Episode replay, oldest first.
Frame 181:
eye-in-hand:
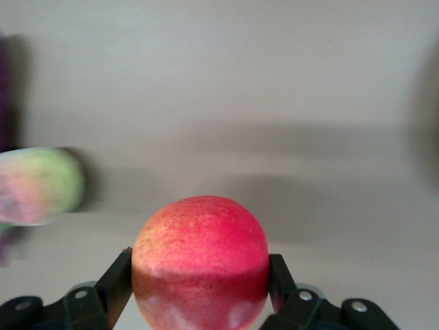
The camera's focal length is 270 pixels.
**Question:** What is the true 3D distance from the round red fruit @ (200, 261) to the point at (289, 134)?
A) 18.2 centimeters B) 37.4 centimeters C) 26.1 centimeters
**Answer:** A

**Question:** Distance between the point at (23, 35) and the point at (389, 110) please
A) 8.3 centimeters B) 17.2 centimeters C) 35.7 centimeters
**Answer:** C

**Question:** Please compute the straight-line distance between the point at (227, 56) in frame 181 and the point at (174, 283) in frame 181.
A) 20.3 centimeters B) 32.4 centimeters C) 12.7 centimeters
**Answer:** A

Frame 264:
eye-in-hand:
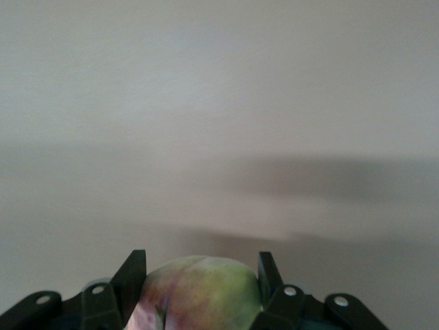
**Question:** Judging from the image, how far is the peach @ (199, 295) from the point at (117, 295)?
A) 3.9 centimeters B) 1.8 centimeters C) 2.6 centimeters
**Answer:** A

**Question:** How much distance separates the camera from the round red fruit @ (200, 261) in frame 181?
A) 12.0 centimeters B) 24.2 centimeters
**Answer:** A

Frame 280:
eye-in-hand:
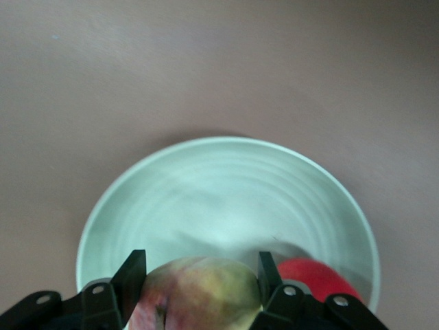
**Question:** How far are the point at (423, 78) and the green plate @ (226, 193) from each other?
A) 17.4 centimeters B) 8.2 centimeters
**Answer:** A

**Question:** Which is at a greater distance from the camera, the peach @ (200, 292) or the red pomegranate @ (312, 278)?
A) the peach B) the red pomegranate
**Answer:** B

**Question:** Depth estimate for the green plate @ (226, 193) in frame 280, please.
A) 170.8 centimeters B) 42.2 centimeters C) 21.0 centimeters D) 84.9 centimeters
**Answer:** C

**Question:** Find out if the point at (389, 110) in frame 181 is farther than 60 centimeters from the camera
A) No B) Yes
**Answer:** A

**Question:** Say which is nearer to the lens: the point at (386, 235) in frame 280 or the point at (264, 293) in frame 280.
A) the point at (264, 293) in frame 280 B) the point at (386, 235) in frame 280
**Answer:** A

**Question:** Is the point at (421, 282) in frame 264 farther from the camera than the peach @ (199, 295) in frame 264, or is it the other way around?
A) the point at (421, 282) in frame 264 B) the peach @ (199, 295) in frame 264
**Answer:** A

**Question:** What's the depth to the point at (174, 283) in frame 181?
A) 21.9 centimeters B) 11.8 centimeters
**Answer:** B

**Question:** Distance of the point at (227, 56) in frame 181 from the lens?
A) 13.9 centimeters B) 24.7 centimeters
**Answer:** B

